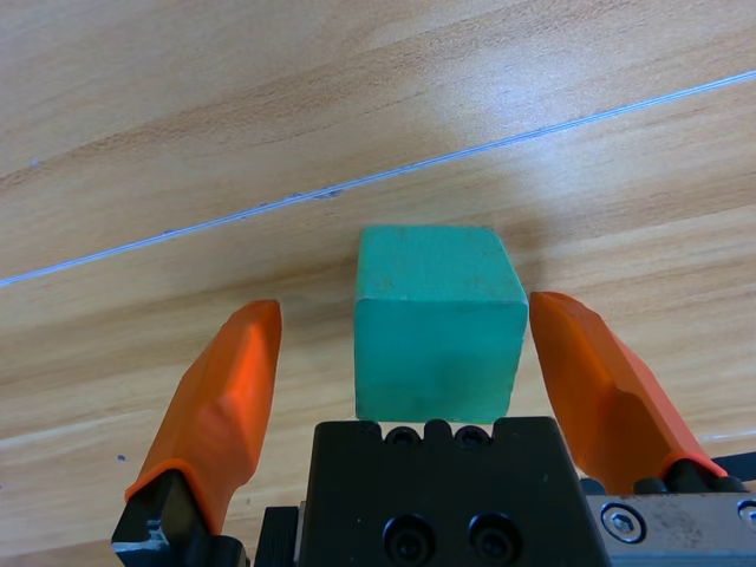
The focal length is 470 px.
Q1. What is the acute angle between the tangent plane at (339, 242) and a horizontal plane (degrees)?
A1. 0 deg

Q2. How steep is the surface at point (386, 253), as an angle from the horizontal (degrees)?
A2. 89 deg

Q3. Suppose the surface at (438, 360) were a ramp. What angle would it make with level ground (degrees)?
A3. 1 deg

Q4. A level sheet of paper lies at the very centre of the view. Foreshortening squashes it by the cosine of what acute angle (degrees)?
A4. 32 deg

